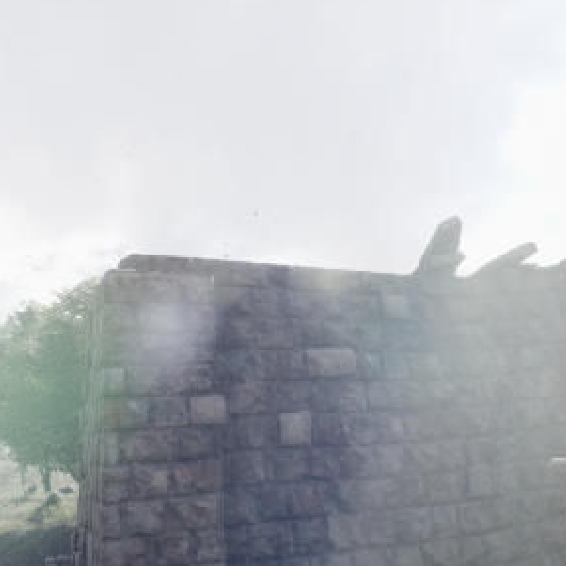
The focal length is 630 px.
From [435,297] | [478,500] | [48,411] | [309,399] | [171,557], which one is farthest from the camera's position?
[48,411]

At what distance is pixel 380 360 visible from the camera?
8777 mm

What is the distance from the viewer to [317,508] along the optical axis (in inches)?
302

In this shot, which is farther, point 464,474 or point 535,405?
point 535,405

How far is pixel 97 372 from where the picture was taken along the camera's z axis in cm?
739

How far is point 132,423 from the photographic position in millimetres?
6789

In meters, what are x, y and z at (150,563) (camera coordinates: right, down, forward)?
(-1.39, 2.93, 6.46)

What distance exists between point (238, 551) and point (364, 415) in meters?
2.39

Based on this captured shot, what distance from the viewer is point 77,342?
21.2 m

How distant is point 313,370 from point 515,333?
3.70 m

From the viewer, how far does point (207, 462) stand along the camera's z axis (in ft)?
22.9

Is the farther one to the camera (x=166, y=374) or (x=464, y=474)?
(x=464, y=474)

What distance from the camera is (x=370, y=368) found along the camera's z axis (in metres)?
8.67

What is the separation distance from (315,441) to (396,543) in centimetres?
163

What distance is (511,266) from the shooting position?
10448 millimetres

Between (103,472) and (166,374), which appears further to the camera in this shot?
(166,374)

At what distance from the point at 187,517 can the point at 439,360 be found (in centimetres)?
434

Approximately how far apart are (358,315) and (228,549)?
11.6 ft

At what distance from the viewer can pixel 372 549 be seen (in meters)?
7.80

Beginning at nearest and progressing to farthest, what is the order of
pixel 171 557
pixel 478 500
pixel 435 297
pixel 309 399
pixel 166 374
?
pixel 171 557 < pixel 166 374 < pixel 309 399 < pixel 478 500 < pixel 435 297

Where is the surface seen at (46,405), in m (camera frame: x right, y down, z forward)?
(-7.50, 3.95, 19.57)

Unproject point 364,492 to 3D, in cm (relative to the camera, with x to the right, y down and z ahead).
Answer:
(103, 269, 801)

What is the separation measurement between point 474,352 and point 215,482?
4574 millimetres
